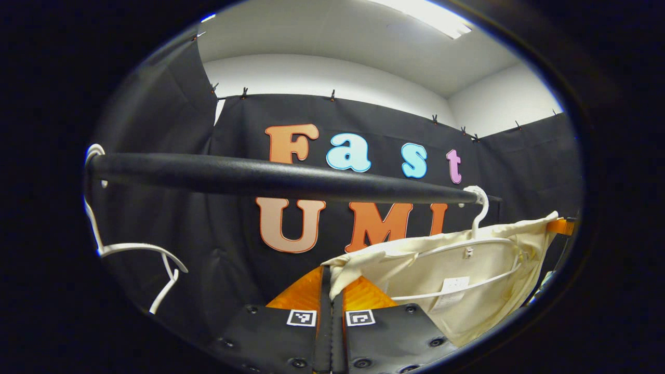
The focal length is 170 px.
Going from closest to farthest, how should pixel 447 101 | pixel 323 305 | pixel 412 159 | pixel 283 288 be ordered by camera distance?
pixel 323 305 < pixel 283 288 < pixel 412 159 < pixel 447 101

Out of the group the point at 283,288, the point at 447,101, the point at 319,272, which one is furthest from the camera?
the point at 447,101

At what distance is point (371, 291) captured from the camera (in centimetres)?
9.7

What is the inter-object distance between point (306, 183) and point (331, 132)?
0.883 metres

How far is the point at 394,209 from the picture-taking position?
84.2cm

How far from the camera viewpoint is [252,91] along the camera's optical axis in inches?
35.39

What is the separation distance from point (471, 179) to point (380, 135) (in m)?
0.924

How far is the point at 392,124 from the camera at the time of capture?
97.4 cm

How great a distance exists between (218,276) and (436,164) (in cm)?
150.4

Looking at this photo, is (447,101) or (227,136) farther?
(447,101)

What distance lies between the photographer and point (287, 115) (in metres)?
0.865

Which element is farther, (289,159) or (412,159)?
(412,159)

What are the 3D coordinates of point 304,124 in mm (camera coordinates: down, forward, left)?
(-410, 865, 155)

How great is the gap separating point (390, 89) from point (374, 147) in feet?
3.386

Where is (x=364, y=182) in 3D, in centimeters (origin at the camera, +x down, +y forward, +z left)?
(-0.5, 9.9, -2.0)

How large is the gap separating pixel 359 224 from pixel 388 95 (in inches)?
53.38

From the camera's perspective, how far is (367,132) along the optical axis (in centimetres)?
92.5

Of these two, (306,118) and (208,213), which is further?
(306,118)

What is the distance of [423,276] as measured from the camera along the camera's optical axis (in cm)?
17.5

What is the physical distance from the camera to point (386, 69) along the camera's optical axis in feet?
4.959

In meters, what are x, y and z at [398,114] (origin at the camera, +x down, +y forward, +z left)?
(-0.606, 1.012, -0.478)

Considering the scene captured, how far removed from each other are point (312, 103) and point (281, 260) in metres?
1.050

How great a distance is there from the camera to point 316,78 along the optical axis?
105.6 centimetres
